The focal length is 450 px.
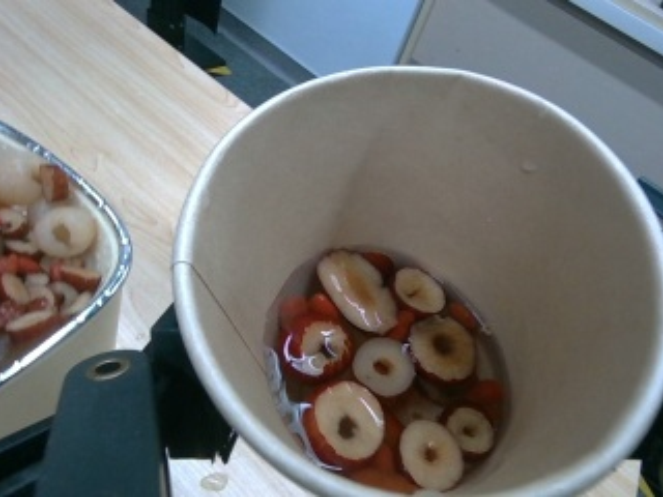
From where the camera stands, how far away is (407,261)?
14.0 centimetres

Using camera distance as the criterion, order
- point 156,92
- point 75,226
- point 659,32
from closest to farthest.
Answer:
point 75,226
point 156,92
point 659,32

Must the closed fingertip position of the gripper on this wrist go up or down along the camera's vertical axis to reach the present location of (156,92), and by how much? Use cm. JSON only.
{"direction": "up", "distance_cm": 16.7}

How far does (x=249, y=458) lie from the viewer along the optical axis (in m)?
0.266

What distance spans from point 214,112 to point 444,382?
434 millimetres

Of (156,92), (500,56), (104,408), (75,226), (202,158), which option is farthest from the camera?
(500,56)

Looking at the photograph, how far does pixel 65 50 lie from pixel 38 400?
43.0 centimetres

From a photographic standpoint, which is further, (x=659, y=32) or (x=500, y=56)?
(x=500, y=56)

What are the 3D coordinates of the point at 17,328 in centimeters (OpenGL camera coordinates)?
(-9.9, -2.5, -14.7)

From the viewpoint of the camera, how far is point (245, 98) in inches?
62.59

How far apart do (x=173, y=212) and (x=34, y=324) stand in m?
0.232

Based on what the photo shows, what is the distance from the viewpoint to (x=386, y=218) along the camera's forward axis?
0.423ft

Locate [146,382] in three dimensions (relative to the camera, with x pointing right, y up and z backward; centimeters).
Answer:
(-2.6, -1.9, -6.4)

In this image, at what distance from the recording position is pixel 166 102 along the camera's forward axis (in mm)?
463

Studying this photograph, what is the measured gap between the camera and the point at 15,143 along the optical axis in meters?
0.203

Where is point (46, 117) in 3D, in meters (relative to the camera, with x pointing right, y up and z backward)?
(-0.245, 0.114, -0.400)

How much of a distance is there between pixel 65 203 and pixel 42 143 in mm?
232

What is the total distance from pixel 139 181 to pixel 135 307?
4.88 inches

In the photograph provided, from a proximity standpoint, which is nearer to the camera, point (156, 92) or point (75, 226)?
point (75, 226)

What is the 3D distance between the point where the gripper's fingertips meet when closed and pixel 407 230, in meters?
0.024

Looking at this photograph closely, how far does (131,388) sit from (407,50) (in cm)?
153.4

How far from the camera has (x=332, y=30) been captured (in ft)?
5.118

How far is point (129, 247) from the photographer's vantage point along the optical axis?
0.184 metres

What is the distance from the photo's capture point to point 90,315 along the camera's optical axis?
0.526ft

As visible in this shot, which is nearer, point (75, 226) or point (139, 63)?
point (75, 226)

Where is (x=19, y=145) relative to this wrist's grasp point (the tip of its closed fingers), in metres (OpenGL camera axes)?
(-0.151, 0.051, -0.091)

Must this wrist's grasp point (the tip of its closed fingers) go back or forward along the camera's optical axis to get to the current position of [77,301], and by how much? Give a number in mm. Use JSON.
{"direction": "forward", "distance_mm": 64}
